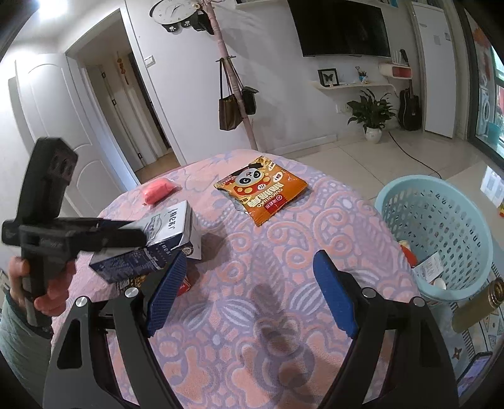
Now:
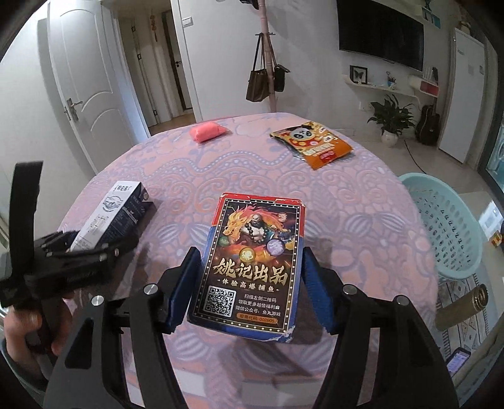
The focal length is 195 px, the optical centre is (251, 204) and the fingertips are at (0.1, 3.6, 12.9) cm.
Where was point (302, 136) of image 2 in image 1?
[249, 179]
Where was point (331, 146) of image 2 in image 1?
[280, 188]
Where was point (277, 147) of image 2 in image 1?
[221, 201]
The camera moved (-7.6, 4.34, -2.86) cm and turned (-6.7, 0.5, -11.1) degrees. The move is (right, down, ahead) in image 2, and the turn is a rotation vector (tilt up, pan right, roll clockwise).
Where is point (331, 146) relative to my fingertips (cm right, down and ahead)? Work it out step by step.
Match in image 1: (280, 188)
Lens distortion: too large to triangulate
Estimated depth ≈ 24.8 cm
Right of the camera ≈ 11.3 cm
Down from the camera ≈ -8.1 cm
Offset = (right, down, depth) − fingertips = (11.3, -8.1, 24.8) − (0.1, 3.6, 12.9) = (11.2, -11.7, 11.9) cm
Is that point where the fingertips would close? no
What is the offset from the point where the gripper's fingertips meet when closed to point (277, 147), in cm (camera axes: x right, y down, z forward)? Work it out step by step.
Match in image 1: (221, 201)
Lens distortion: small
With the camera's turn undone = (221, 201) rotated by (6.7, -0.5, 11.1) degrees = (222, 172)
Shift in x = 222 − 277 = -55 px
Pixels from centre = 222 − 251 = -29 px
Depth = (focal length × move right − pixels from centre × move ahead) / shift = (195 × (-7.6) − (-29) × (-2.86)) / (-55) = (-1482 − 82.94) / (-55) = -1564.94 / (-55) = 28.5 cm
Right of the camera ≈ 3.8 cm
Down from the camera ≈ -8.6 cm
Offset = (right, down, depth) − fingertips = (3.8, -8.6, 28.5) − (0.1, 3.6, 12.9) = (3.7, -12.2, 15.6) cm
Is that point where the fingertips would close? no
